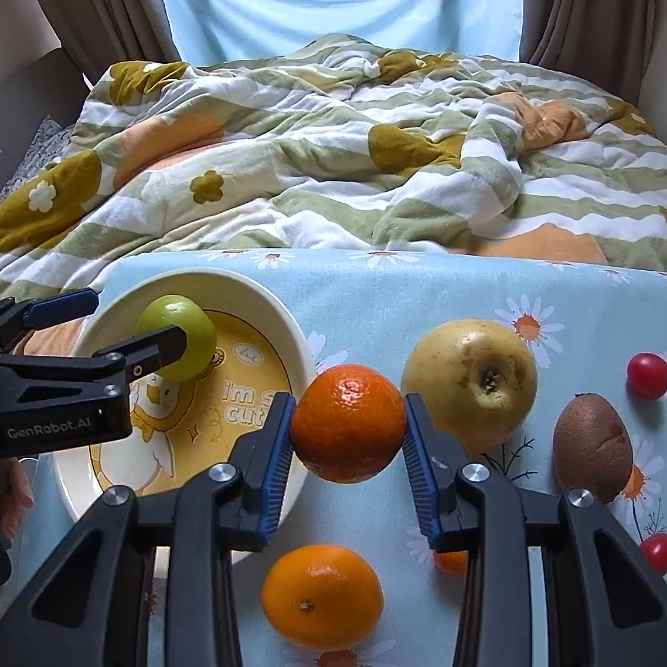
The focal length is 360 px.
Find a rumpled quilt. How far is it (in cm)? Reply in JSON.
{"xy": [321, 166], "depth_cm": 59.2}
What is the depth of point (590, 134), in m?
0.600
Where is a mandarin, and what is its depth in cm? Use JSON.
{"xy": [349, 424], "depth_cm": 9.8}
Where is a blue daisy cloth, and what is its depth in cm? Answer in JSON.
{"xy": [462, 289], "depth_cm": 24.2}
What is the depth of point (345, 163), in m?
0.584
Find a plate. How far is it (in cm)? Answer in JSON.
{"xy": [262, 301], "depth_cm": 21.5}
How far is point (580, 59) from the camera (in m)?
0.802
